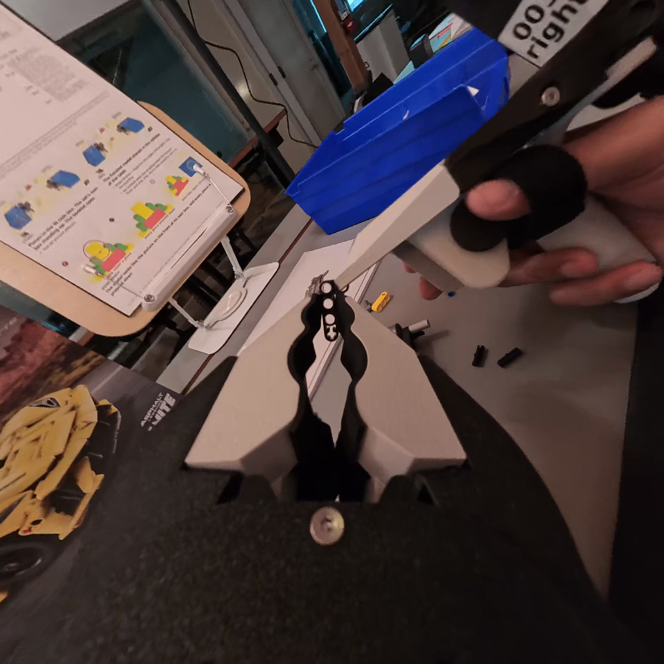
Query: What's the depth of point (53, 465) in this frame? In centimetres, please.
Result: around 31.9 cm
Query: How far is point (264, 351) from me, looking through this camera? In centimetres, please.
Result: around 9.8 cm
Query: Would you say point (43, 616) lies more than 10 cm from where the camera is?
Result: yes
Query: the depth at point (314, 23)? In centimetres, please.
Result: around 465.2 cm
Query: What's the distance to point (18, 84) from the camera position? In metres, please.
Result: around 0.393 m
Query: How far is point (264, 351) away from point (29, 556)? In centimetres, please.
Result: around 42.3 cm
